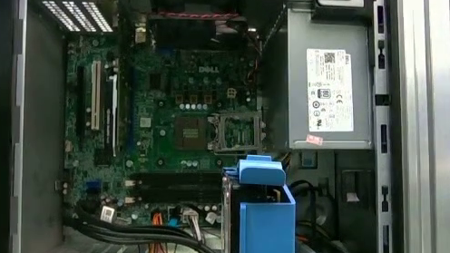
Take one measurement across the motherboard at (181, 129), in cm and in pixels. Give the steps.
True size ~ 24.8 cm
Opposite edges: (65, 127), (263, 132)
Size in pixels = sqrt((263 - 65)**2 + (132 - 127)**2) = 198 px
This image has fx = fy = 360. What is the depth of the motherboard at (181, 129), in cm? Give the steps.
Depth = focal length * true size / size in pixels = 360 * 24.8 / 198 = 45.1 cm
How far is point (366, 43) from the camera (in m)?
0.340
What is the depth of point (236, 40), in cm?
39.6
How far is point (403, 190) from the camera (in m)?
0.323
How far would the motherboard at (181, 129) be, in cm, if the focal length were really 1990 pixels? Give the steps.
Depth = focal length * true size / size in pixels = 1990 * 24.8 / 198 = 249.3 cm
